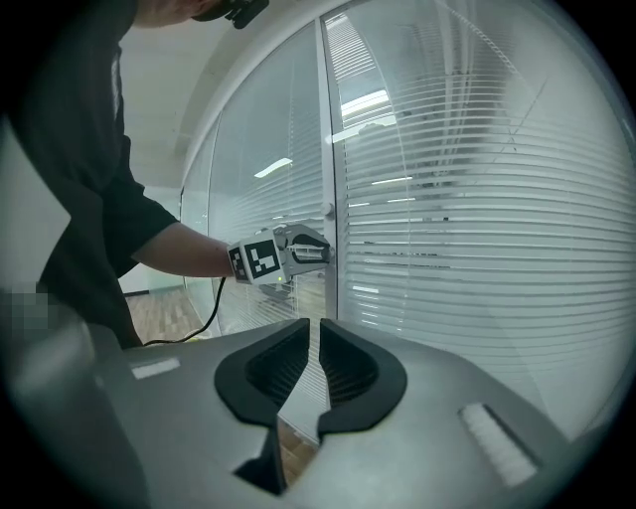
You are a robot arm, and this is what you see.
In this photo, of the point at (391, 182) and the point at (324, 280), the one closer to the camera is the point at (391, 182).
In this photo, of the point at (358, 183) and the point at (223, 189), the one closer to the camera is the point at (358, 183).
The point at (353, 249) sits 348mm from the camera.
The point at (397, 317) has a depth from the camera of 297mm.
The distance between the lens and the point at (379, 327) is 323mm.
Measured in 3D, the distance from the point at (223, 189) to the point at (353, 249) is 782mm.
